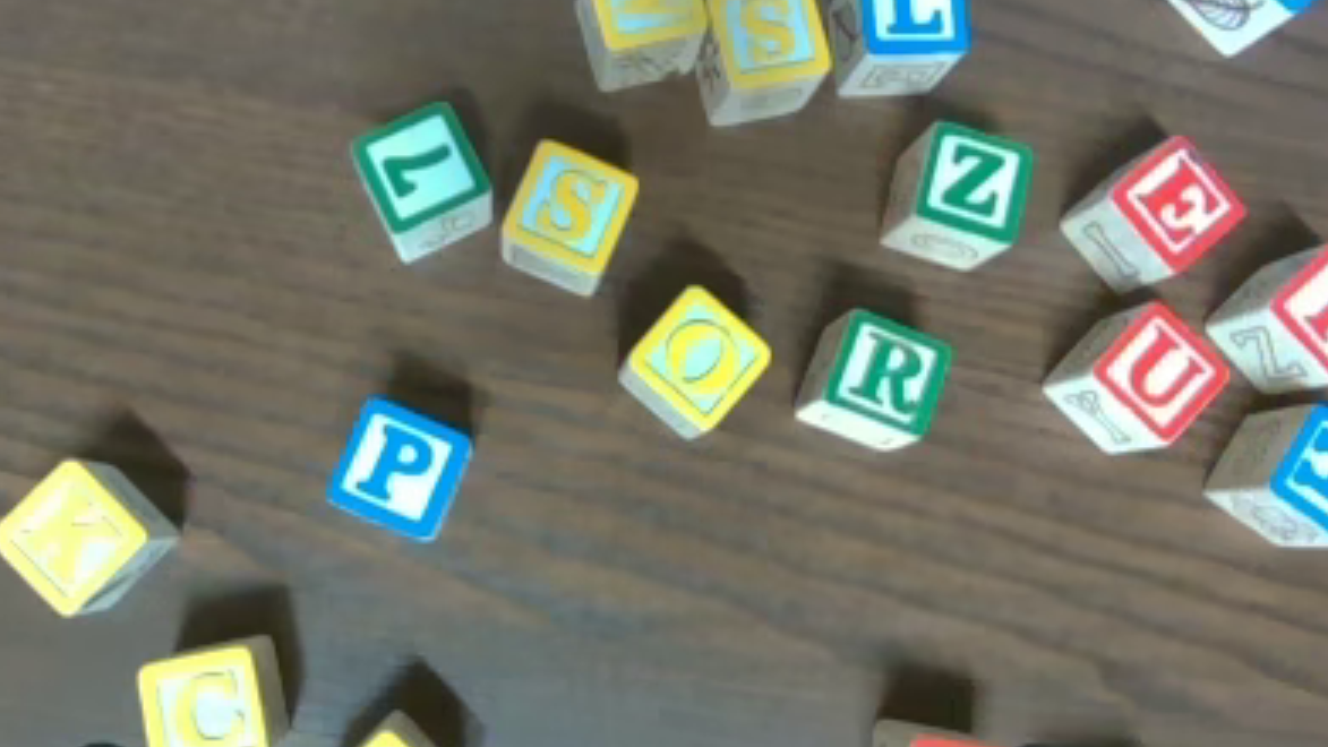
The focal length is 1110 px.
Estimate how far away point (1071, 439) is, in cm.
33.3
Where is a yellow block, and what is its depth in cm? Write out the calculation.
Pixel: (765, 15)
Edge pixels: (718, 44), (821, 21)
Span in pixels = √((821 − 718)² + (44 − 21)²) = 106 px
Real span ≈ 3.0 cm
Distance from the camera = focal length × real span ÷ span in pixels = 1110 × 3.0 ÷ 106 = 31.4 cm
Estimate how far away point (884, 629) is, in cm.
32.4
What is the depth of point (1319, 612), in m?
0.331
